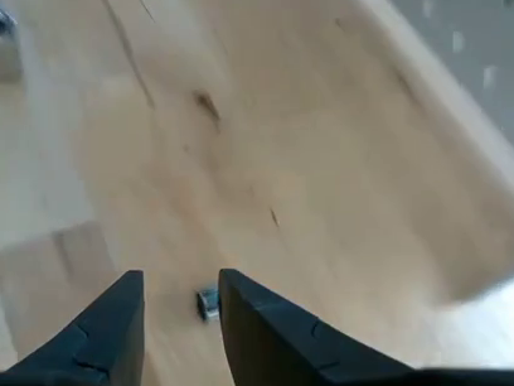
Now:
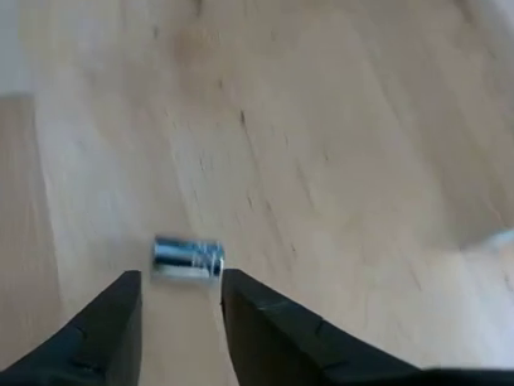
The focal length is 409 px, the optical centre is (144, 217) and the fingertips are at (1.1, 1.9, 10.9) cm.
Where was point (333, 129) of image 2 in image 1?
[341, 213]
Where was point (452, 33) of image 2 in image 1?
[409, 117]
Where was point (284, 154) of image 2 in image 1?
[310, 241]
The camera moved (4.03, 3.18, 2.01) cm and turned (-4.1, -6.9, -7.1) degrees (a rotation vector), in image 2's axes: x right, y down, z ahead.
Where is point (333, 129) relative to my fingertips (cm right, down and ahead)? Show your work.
Same point in image 1: (341, 213)
Lens distortion: small
Without the rotation = (341, 213) rotated by (4.1, 6.9, 7.1) degrees = (407, 212)
Parallax in y = 212 - 129 = 83 px
Pixels from centre = 212 - 217 = -5 px
Depth = (focal length * move down - pixels from centre * move ahead) / parallax = (409 * 3.18 - (-5) * 2.01) / 83 = (1300.62 - (-10.05)) / 83 = 1310.67 / 83 = 15.8 cm
Right of the camera = (x - centre x) * depth / focal length = (333 - 144) * 15.8 / 409 = 7.3 cm
Down from the camera = (y - centre y) * depth / focal length = (129 - 217) * 15.8 / 409 = -3.4 cm
Offset = (right, down, depth) - fingertips = (7.3, -3.4, 15.8) - (1.1, 1.9, 10.9) = (6.2, -5.3, 4.9) cm
If I closed now, would that point be between the fingertips? no
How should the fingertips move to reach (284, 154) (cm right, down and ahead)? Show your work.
Same point in image 1: (310, 241)
Lens distortion: small
Without the rotation = (310, 241) rotated by (4.1, 6.9, 7.1) degrees = (367, 237)
Parallax in x = 367 - 284 = 83 px
Pixels from centre = 367 - 144 = 223 px
Depth = (focal length * move right - pixels from centre * move ahead) / parallax = (409 * 4.03 - 223 * 2.01) / 83 = (1648.27 - 448.23) / 83 = 1200.04 / 83 = 14.5 cm
Right of the camera = (x - centre x) * depth / focal length = (284 - 144) * 14.5 / 409 = 5.0 cm
Down from the camera = (y - centre y) * depth / focal length = (154 - 217) * 14.5 / 409 = -2.2 cm
Offset = (right, down, depth) - fingertips = (5.0, -2.2, 14.5) - (1.1, 1.9, 10.9) = (3.9, -4.1, 3.6) cm
If I closed now, would that point be between the fingertips? no
